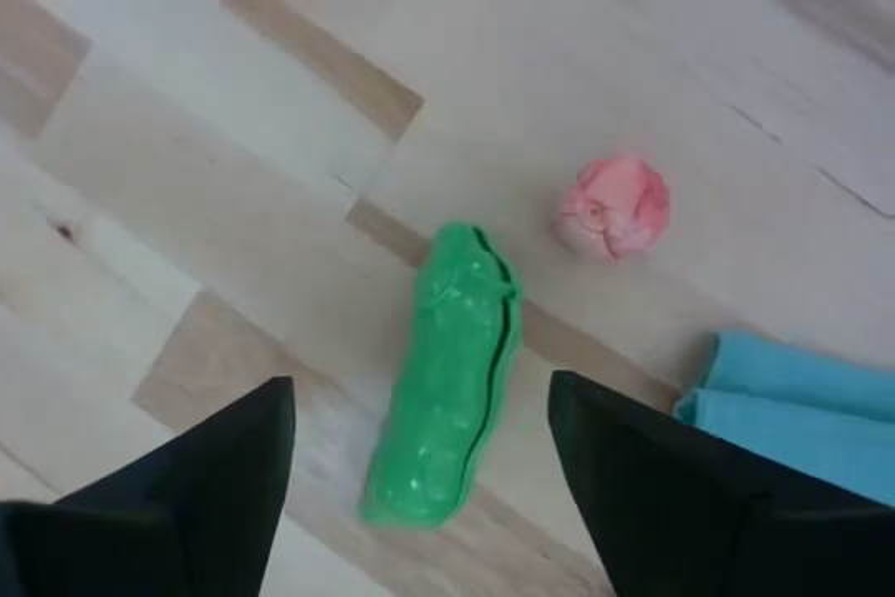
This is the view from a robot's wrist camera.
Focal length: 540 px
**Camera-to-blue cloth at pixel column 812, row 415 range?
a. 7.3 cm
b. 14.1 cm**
b

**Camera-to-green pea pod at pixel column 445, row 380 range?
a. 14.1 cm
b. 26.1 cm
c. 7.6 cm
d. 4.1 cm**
a

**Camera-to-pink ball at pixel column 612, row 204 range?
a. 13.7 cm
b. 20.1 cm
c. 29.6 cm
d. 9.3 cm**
a

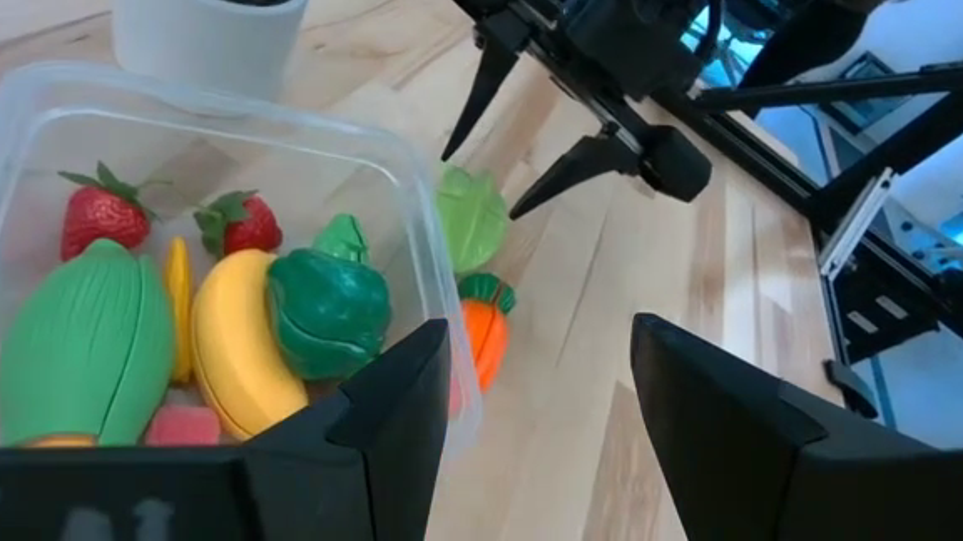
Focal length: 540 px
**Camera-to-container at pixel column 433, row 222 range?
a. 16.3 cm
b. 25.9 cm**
b

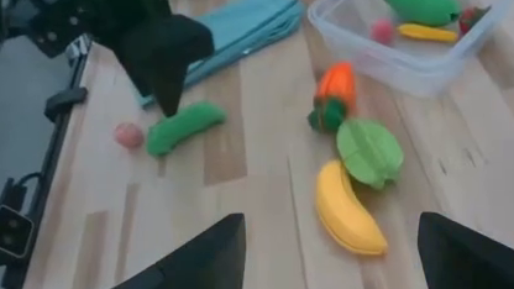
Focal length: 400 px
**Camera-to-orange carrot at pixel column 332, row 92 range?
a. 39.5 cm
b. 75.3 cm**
a

